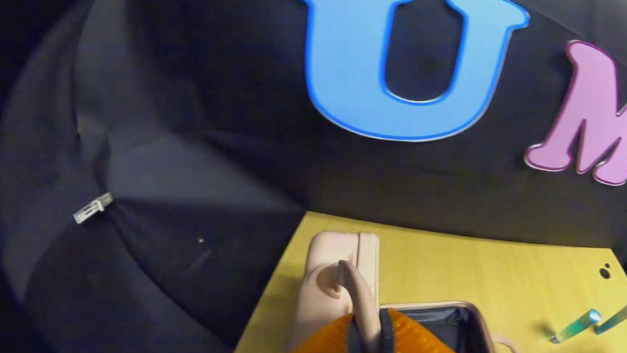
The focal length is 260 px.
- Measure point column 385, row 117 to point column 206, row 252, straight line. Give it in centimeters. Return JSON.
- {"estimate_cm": 55}
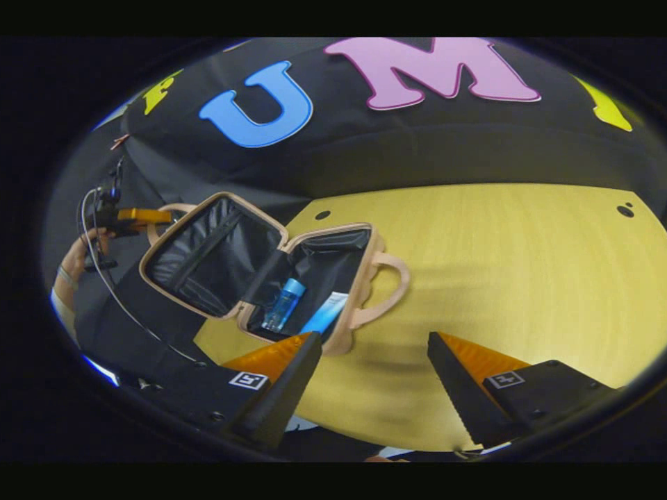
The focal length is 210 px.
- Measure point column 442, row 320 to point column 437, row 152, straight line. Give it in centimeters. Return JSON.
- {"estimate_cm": 44}
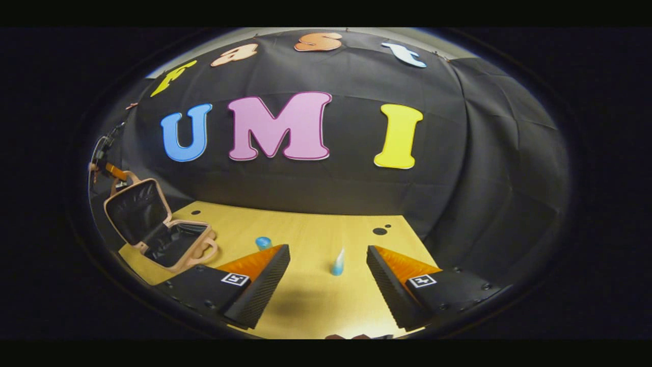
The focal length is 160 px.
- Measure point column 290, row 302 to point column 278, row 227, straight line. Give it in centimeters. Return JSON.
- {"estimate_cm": 36}
